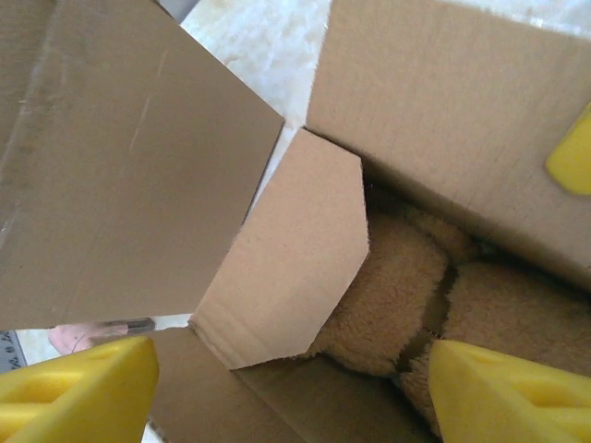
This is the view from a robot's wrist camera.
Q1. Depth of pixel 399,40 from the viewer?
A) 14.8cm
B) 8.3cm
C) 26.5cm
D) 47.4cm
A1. A) 14.8cm

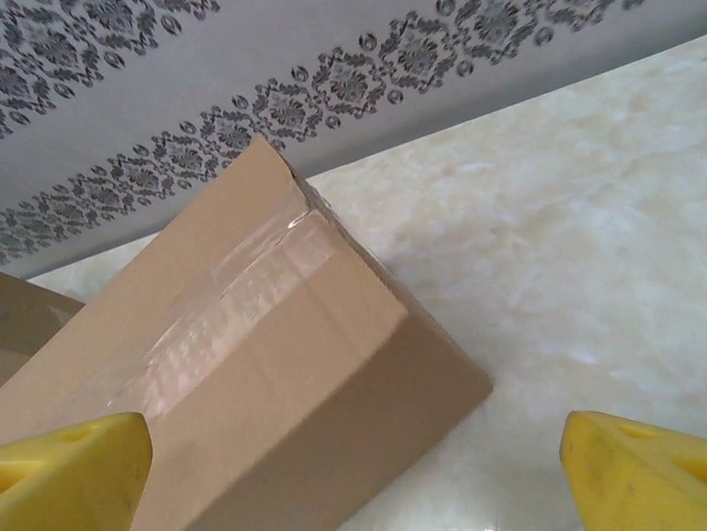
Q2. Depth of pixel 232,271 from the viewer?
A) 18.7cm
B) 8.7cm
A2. A) 18.7cm

